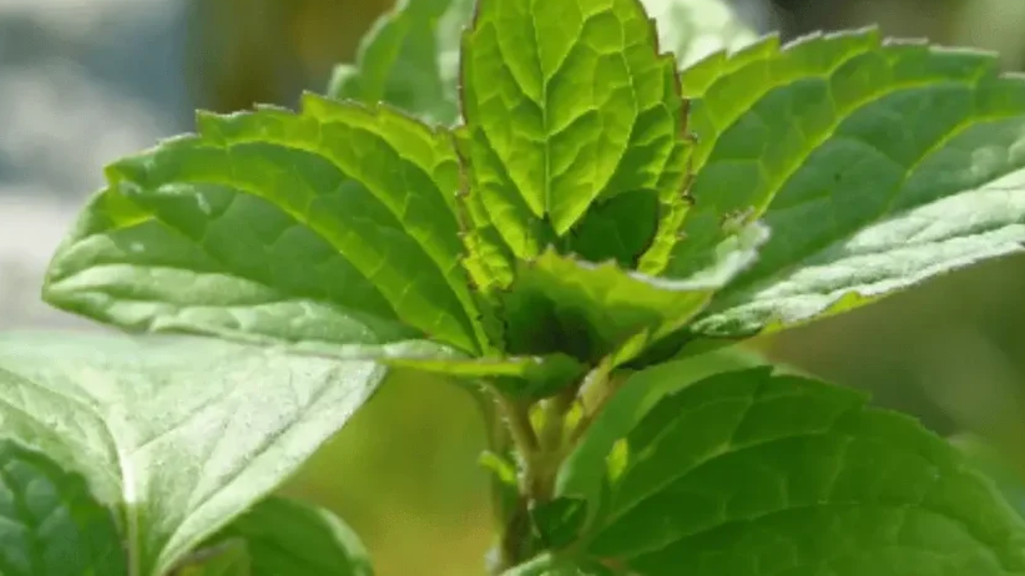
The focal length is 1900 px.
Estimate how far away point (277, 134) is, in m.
0.143
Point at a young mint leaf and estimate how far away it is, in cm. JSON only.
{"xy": [797, 486], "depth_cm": 14.1}
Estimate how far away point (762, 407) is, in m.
0.145
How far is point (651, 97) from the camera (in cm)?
14.3
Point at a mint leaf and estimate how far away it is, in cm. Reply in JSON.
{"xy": [130, 417], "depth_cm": 15.5}
